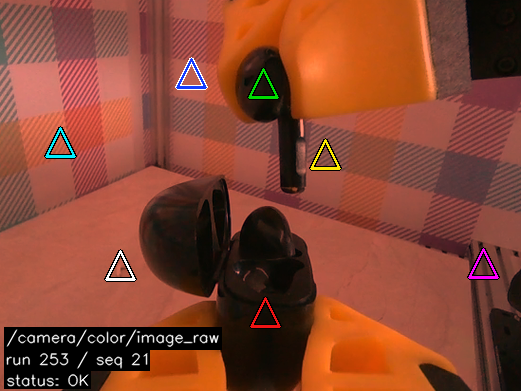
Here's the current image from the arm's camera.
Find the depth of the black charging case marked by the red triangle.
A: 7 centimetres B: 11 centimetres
A
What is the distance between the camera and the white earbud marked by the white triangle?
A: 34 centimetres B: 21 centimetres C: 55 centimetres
C
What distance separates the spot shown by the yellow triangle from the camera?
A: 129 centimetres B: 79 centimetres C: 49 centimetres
B
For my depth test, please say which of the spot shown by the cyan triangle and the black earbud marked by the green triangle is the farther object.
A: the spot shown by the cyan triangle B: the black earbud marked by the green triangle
A
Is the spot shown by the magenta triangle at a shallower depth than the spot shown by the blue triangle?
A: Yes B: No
A
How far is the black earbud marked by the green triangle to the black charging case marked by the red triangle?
4 centimetres
